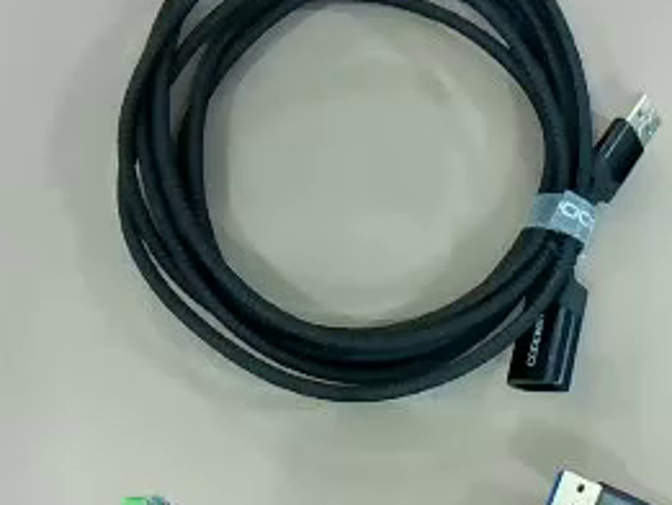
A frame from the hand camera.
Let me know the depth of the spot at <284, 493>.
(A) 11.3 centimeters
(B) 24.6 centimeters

B

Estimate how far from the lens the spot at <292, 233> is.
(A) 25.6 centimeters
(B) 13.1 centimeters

A

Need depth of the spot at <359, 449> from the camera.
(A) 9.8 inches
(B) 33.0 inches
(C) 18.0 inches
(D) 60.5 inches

A

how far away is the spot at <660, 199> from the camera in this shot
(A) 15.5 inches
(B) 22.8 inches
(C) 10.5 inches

C

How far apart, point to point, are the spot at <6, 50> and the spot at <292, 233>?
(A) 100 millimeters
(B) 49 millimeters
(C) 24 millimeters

A

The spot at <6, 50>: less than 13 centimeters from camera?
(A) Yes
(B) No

B

